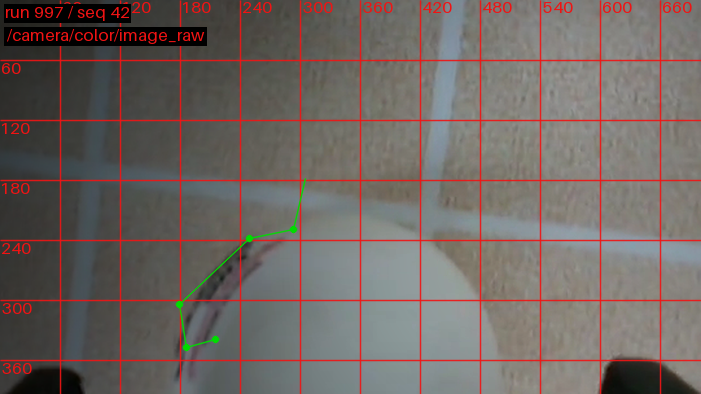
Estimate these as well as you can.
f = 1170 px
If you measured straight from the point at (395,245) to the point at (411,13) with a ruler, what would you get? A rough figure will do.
~34 mm
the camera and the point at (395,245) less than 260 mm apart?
Yes
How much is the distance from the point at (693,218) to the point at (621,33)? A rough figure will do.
~26 mm
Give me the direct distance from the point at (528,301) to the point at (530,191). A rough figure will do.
~15 mm
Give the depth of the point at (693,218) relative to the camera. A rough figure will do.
~159 mm
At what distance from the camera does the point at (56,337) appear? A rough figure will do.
~167 mm
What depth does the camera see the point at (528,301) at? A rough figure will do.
~162 mm
